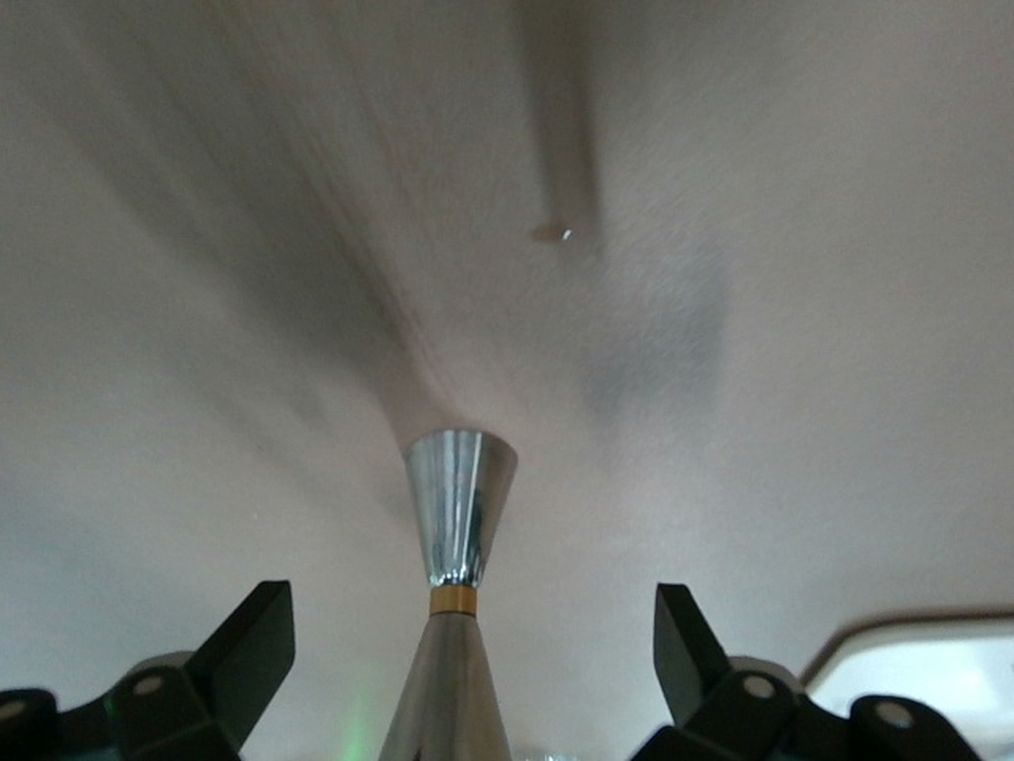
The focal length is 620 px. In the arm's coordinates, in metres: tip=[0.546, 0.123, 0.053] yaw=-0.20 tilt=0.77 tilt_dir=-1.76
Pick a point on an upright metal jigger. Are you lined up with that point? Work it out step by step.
Upright metal jigger: at (457, 523)
Going straight down, the gripper lands at: (473, 619)
Offset right in the picture ≈ -0.007 m
Offset up in the picture ≈ -0.011 m (measured in the arm's xy plane; from this camera angle, the point appears above the landing spot)
Picture right, in the arm's axes = (cos(yaw), sin(yaw)) = (cos(-0.20), sin(-0.20)) = (0.980, -0.199)
Picture up, in the arm's axes = (-sin(yaw), cos(yaw)) = (0.199, 0.980)
Move = offset right × picture right + offset up × picture up = -0.007 × (0.980, -0.199) + (-0.011) × (0.199, 0.980) = (-0.009, -0.009) m
Target = tip + move = (0.546, 0.123) + (-0.009, -0.009) = (0.537, 0.114) m
Length of the move = √((-0.009)² + (-0.009)²) = 0.013 m
Lined up (within 0.02 m)? 0.013 < 0.02, so yes
